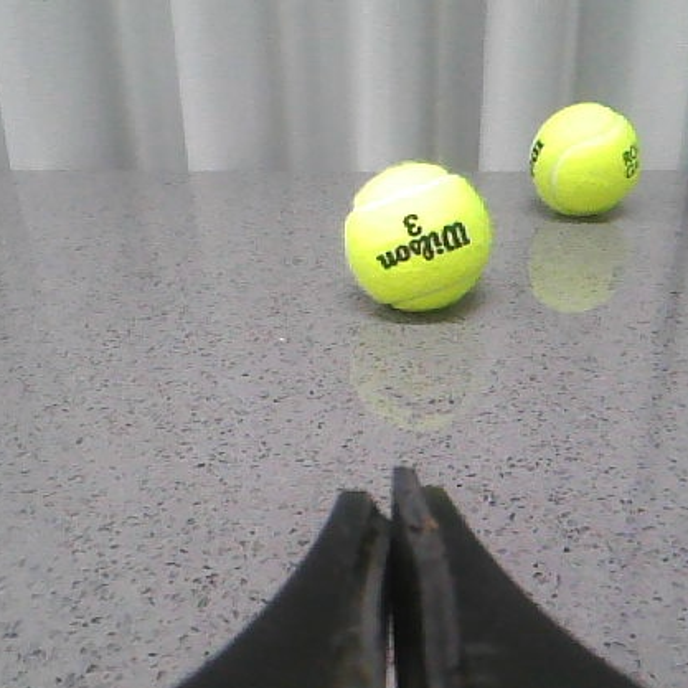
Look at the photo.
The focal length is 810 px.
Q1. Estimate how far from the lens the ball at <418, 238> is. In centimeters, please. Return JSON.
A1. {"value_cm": 36.4}

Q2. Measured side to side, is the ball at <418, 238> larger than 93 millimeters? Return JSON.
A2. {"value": false}

